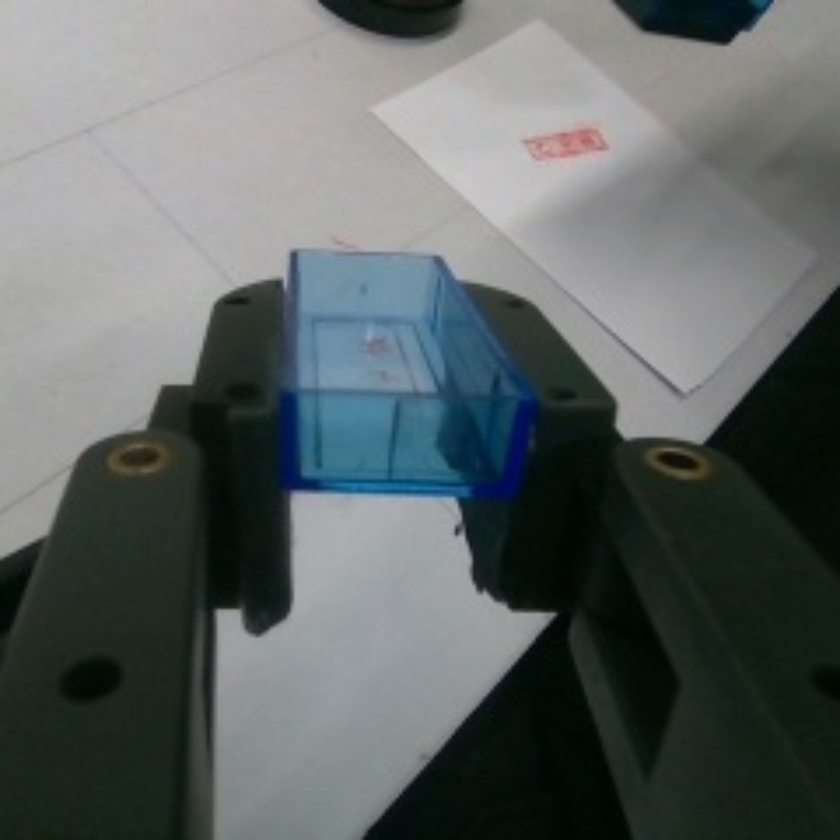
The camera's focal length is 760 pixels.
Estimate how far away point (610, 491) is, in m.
0.080
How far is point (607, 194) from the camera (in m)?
0.280
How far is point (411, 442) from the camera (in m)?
0.086
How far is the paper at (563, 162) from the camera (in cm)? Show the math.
Real size: about 14.7 cm
Endpoints: (455, 67), (752, 328)
Apparent size = sqrt((752 - 455)^2 + (328 - 67)^2) = 395 px
Distance = focal length * real size / apparent size = 760 * 14.7 / 395 = 28.3 cm
